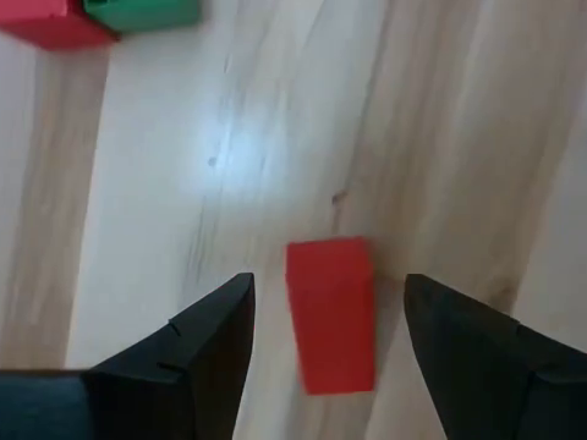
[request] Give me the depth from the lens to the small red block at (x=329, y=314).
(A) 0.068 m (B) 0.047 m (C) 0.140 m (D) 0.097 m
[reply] C
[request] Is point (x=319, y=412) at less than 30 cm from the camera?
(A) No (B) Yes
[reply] B
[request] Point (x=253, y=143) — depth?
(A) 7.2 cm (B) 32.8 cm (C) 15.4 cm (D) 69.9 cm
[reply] C
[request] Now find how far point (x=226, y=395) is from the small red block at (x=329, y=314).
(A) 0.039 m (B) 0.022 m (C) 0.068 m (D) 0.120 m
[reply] C
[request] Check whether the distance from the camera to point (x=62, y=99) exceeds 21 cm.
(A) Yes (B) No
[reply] B
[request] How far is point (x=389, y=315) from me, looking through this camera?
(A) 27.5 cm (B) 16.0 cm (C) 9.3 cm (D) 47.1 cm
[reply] B
